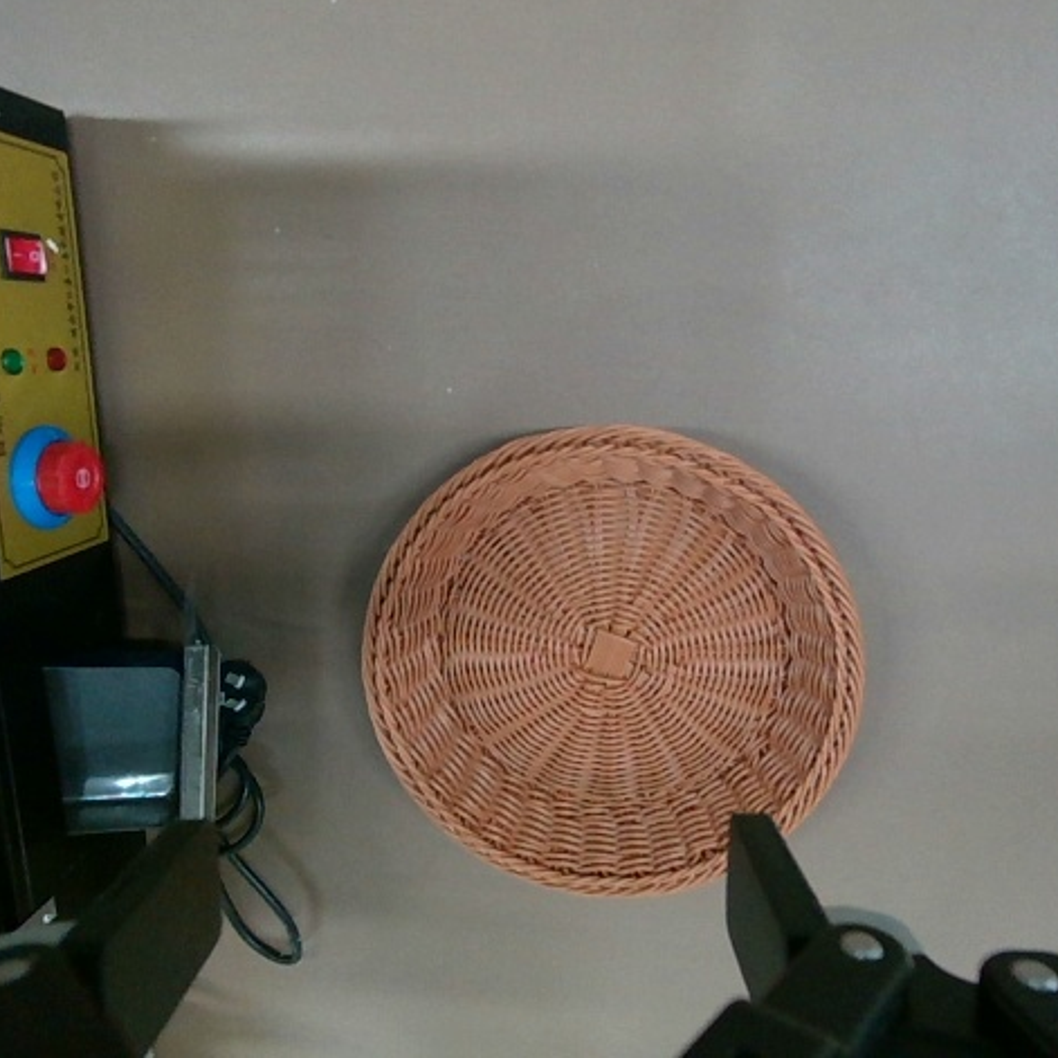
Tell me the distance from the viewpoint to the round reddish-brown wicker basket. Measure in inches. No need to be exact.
21in.
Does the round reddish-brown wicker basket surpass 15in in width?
No.
